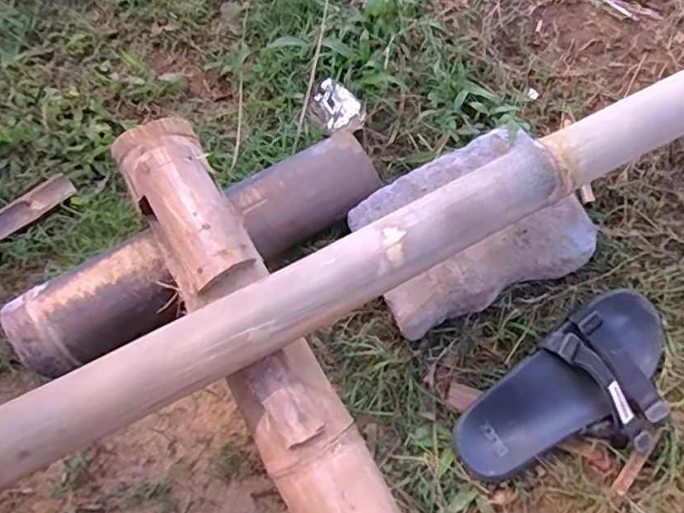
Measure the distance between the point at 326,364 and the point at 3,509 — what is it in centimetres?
37.6

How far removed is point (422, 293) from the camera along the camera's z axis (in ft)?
2.081

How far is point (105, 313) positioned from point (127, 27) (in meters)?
0.498

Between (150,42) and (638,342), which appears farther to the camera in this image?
(150,42)

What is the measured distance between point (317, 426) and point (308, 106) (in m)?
0.456

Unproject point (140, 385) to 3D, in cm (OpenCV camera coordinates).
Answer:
(-16.1, 10.1, 47.7)

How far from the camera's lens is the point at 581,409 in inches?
23.94

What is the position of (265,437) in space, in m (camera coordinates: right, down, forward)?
(-0.068, 0.164, 0.537)

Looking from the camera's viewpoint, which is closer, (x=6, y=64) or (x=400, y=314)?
(x=400, y=314)

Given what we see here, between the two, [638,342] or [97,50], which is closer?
[638,342]

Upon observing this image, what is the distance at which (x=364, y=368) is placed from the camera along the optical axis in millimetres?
669

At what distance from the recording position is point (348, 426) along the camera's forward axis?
55.4 centimetres

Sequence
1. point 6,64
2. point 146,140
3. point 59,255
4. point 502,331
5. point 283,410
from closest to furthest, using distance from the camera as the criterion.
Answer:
point 283,410 < point 146,140 < point 502,331 < point 59,255 < point 6,64

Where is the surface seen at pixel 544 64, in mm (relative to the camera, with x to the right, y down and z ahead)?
(282, -267, 718)

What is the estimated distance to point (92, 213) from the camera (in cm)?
73.8

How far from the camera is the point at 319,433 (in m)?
0.532

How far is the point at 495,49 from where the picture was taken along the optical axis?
0.740 m

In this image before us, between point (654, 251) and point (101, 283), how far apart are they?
635 mm

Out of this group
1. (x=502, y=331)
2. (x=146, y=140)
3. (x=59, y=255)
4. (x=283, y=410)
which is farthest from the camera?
(x=59, y=255)

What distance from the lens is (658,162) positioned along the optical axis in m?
0.640

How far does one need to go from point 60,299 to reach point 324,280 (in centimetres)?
31.8

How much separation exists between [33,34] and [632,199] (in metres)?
0.914

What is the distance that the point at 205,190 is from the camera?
0.579 m
